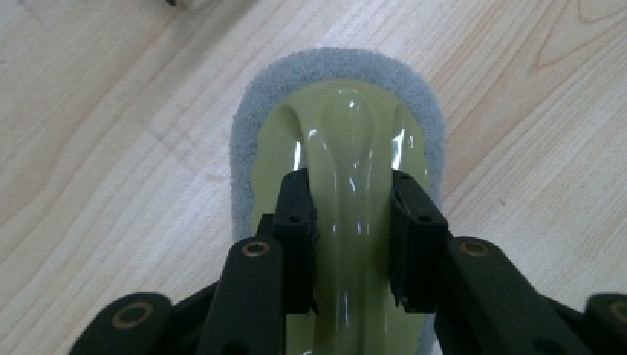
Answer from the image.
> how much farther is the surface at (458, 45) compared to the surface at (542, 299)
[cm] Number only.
9.2
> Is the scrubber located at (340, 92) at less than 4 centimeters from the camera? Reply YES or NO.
NO
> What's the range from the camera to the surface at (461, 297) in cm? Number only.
6.3
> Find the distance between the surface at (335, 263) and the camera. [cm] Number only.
8.8
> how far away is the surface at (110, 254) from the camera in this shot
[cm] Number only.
14.6
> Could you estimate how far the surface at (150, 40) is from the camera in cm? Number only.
14.5
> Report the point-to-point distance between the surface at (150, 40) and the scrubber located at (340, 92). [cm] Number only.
10.3
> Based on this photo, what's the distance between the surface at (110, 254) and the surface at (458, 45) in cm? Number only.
18.2
